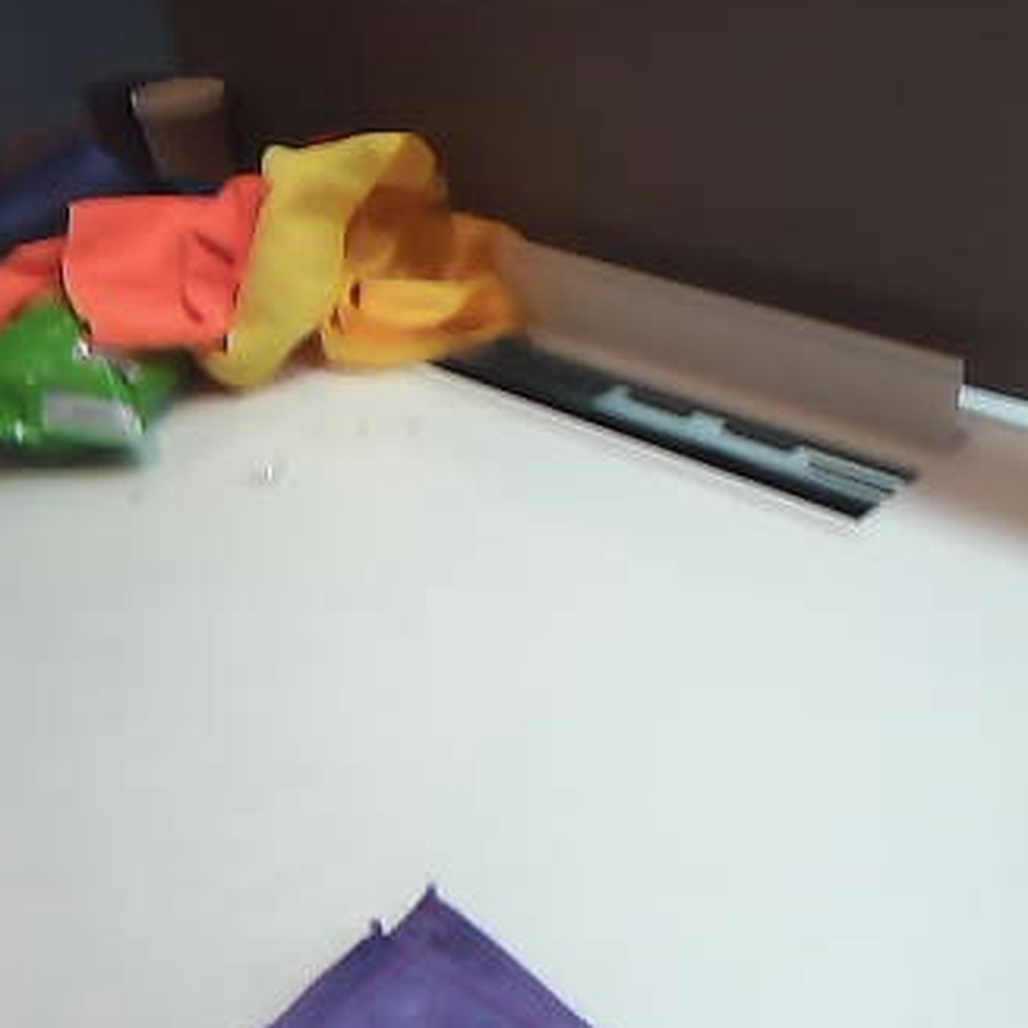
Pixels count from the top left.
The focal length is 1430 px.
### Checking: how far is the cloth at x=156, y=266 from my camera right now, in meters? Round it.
0.91 meters

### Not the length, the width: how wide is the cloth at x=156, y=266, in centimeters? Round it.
11 centimeters

